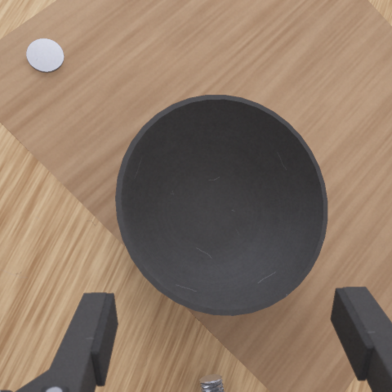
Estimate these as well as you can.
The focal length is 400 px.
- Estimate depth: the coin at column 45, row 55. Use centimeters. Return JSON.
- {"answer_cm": 25.1}
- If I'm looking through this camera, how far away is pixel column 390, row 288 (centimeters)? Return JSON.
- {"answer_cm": 28.9}
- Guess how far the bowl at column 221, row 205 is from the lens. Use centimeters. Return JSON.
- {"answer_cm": 26.2}
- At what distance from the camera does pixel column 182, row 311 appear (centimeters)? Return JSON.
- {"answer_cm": 24.9}
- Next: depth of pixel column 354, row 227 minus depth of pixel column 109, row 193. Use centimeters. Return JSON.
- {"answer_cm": 4.1}
